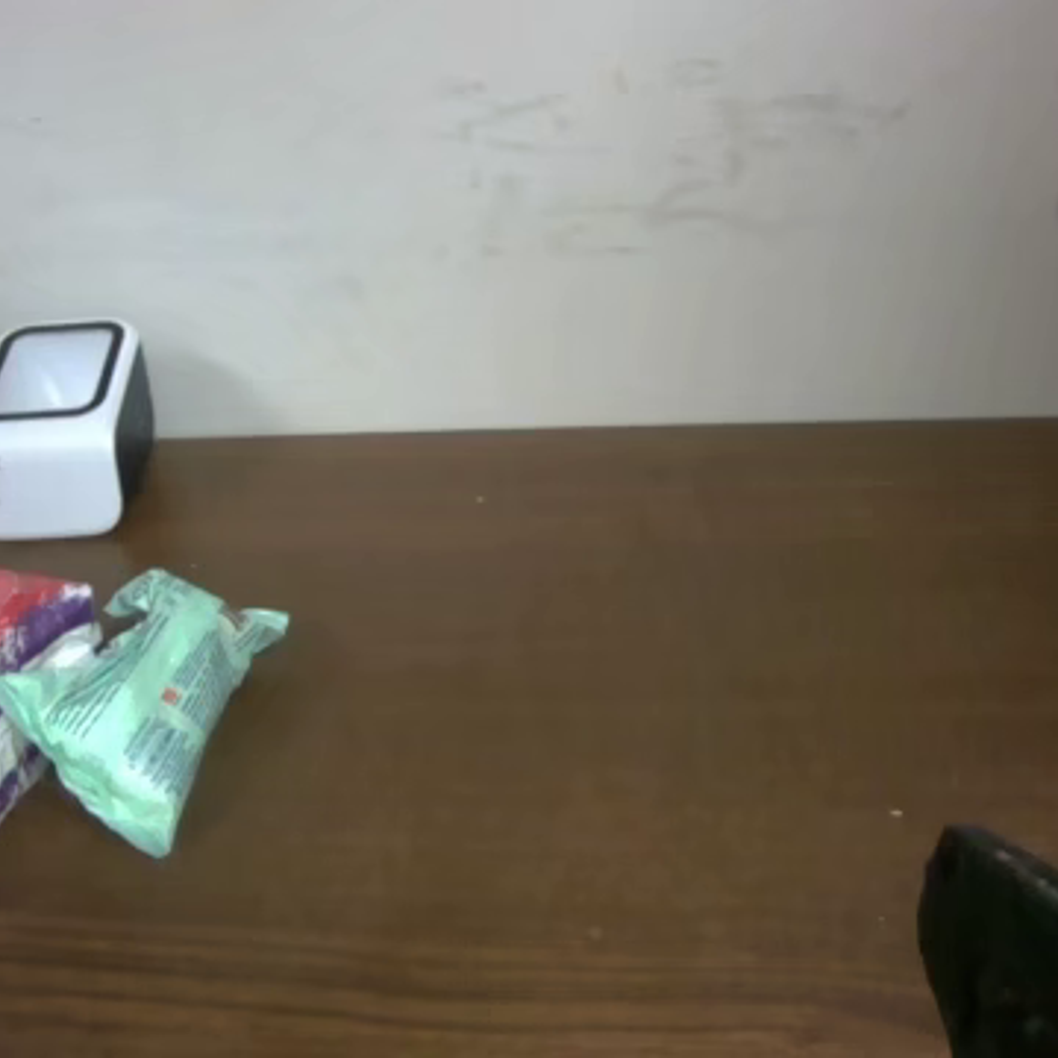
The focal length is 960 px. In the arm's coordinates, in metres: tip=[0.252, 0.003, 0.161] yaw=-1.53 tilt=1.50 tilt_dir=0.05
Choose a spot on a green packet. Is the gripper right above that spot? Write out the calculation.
Green packet: pixel (119, 715)
Going straight down, the gripper lands: below the picture
Offset right in the picture: about -0.118 m
Offset up in the picture: about 0.192 m
Picture right, in the arm's axes = (cos(yaw), sin(yaw)) = (cos(-1.53), sin(-1.53)) = (0.041, -0.999)
Picture up, in the arm's axes = (-sin(yaw), cos(yaw)) = (0.999, 0.041)
Move = offset right * picture right + offset up * picture up = -0.118 * (0.041, -0.999) + 0.192 * (0.999, 0.041) = (0.187, 0.126) m
New position = tip + move = (0.252, 0.003) + (0.187, 0.126) = (0.439, 0.129) m
Distance to move = sqrt(0.187^2 + 0.126^2) = 0.225 m
Lined up (within 0.02 m)? 0.225 >= 0.02, so no
